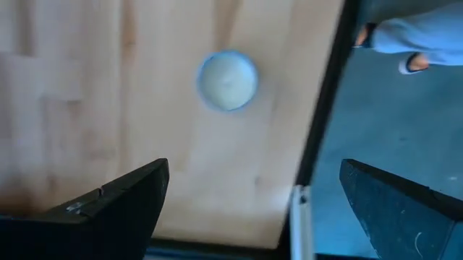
Prompt: Tell me how wide the small pale round disc at column 227, row 79 is. Use a full sentence.
Response: The small pale round disc at column 227, row 79 is roughly 2.4 inches across.

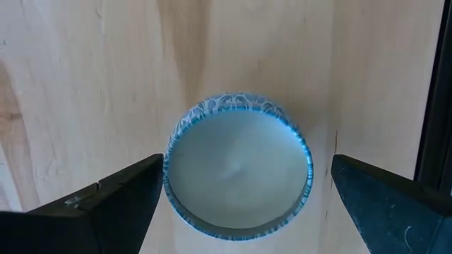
Prompt: Tell me how wide the small round tin candle at column 237, row 164 is. Use a full sentence.
Response: The small round tin candle at column 237, row 164 is roughly 2.3 inches across.

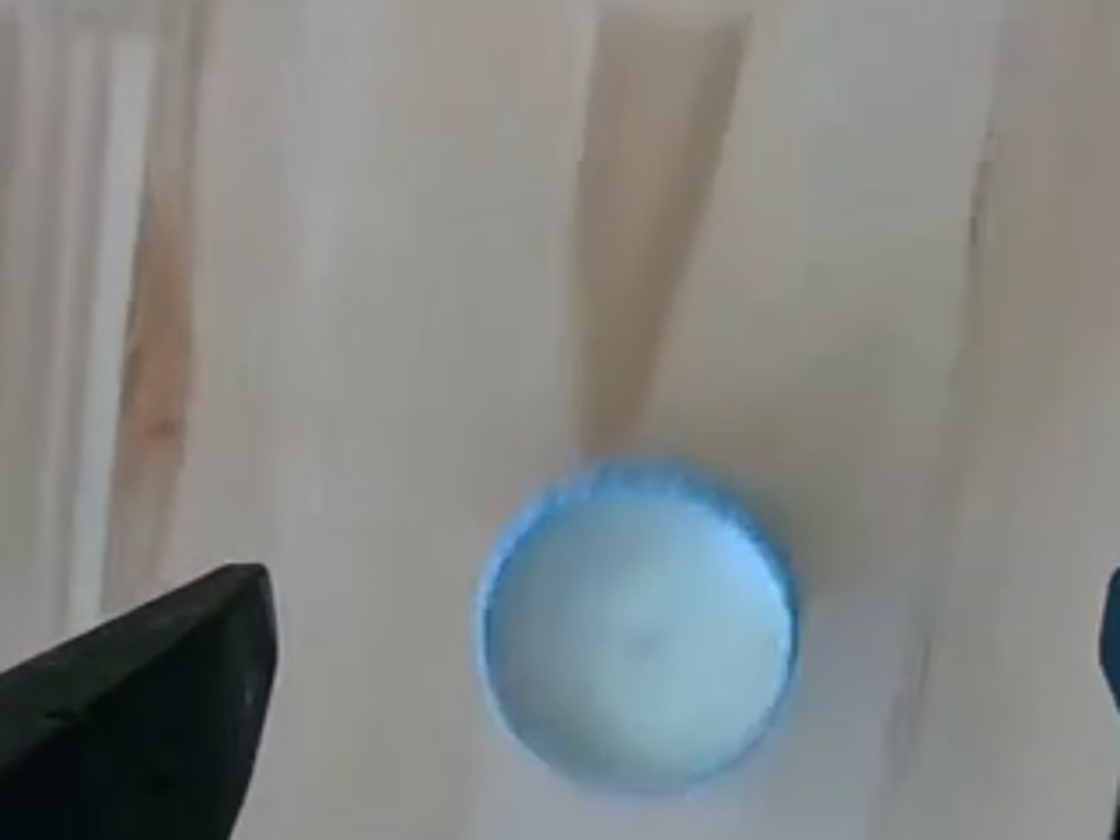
Prompt: Tell me how wide the metal cup at column 635, row 621 is. Use a full sentence.
Response: The metal cup at column 635, row 621 is roughly 2.5 inches across.

